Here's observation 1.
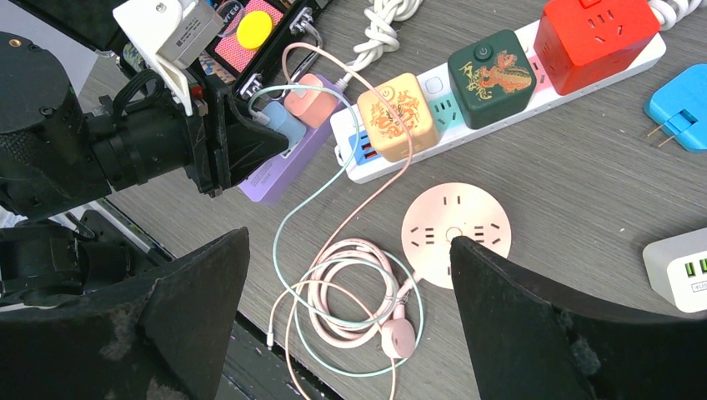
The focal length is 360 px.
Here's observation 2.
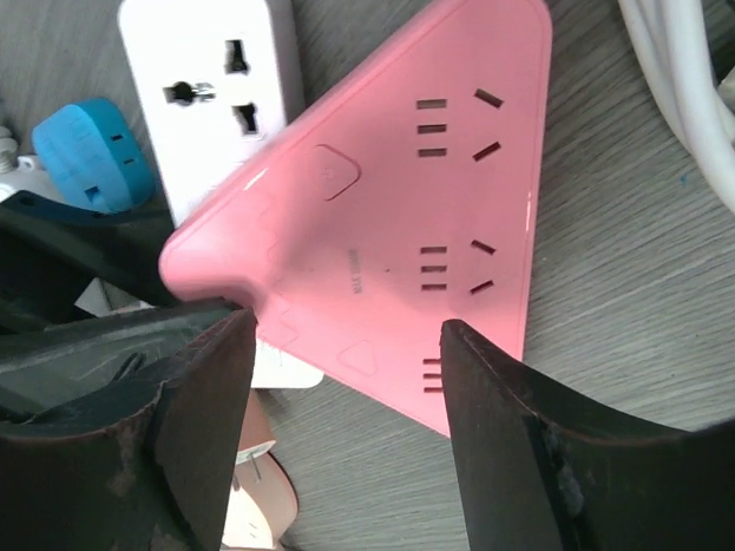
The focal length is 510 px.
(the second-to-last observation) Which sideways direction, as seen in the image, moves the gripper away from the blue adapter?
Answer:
left
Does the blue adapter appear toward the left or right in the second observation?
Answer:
left
